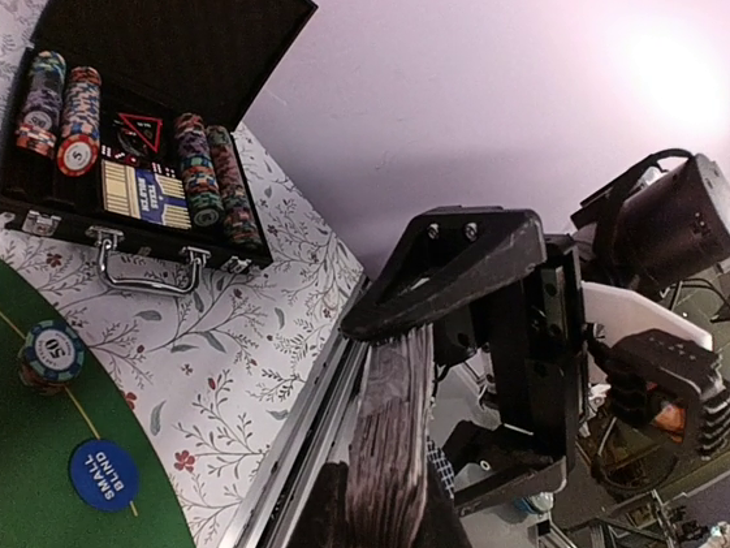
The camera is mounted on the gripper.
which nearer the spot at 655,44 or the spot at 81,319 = The spot at 81,319.
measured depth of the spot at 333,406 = 47 cm.
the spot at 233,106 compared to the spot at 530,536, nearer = The spot at 233,106.
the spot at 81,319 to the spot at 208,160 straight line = 23 cm.
